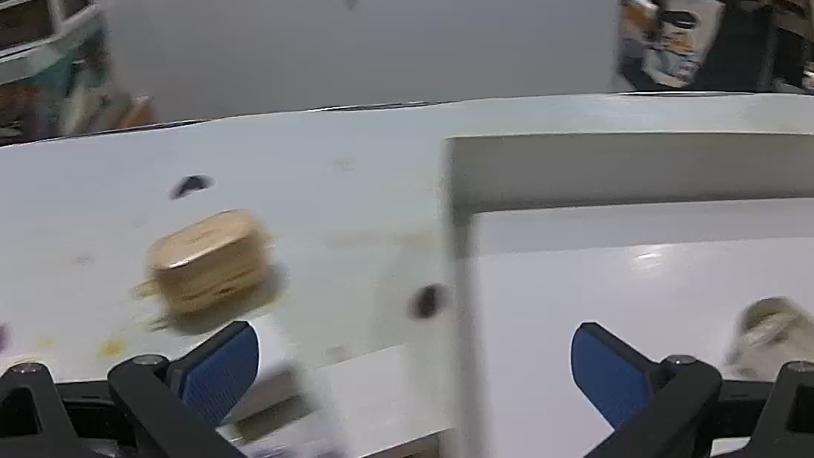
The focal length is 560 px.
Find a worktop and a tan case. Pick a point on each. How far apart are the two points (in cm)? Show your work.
Worktop: at (45, 253), depth ≈ 33.5 cm
Tan case: at (209, 272), depth ≈ 28.0 cm
Gap in the image plane ≈ 15.6 cm
Depth gap = 33.5 - 28.0 = 5.5 cm
Total distance = √(gap in the image plane² + depth gap²) = √(15.6² + 5.5²) = 16.5 cm
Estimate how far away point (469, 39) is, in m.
1.089
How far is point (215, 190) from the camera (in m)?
0.388
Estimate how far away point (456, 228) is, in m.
0.338
